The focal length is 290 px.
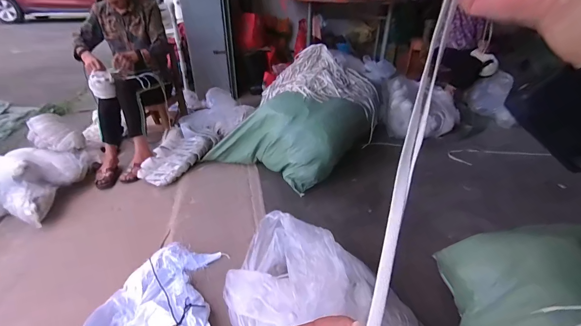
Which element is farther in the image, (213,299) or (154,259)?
(154,259)

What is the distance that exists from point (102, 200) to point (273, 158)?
938 mm

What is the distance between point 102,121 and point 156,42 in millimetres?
541

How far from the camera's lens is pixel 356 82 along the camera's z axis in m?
1.689

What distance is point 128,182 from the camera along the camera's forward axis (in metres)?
1.644

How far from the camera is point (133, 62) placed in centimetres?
163.2

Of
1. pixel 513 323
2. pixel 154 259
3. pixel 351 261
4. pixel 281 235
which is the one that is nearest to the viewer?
pixel 513 323

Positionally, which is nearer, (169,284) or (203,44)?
(169,284)

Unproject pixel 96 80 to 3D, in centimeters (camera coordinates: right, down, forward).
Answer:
(-97.4, -41.7, 147.4)

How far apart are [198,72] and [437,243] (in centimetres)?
216.2

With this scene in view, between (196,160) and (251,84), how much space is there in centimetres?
137.2

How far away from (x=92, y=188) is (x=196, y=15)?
4.714 ft

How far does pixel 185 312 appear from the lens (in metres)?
0.833

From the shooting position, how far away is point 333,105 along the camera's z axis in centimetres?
147.4

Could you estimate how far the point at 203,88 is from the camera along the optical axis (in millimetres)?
2524

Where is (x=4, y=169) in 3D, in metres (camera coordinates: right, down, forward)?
(-1.324, 0.028, 1.355)

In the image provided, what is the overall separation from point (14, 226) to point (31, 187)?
0.760 ft

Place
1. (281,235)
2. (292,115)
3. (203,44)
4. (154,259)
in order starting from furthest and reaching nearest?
1. (203,44)
2. (292,115)
3. (154,259)
4. (281,235)

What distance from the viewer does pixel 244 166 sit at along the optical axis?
5.421 ft

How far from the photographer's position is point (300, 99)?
1430 millimetres

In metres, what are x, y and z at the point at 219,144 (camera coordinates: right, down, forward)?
(-0.403, -0.104, 1.670)

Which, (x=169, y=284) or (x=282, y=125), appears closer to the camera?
(x=169, y=284)

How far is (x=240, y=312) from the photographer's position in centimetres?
84.0
